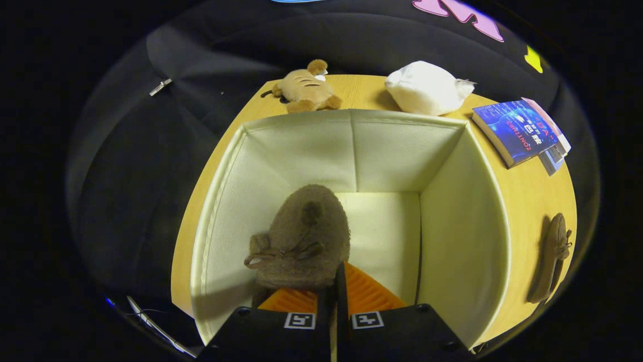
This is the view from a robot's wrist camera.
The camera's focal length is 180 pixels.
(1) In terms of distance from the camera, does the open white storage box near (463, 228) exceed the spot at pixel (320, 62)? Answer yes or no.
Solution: no
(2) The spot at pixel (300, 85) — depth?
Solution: 36.0 centimeters
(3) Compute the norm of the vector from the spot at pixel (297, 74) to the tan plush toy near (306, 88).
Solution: 11.0 centimeters
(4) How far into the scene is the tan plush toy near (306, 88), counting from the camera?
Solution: 35.1 centimeters
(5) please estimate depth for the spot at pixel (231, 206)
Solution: 13.4 centimeters
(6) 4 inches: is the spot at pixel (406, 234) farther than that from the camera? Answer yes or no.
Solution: yes
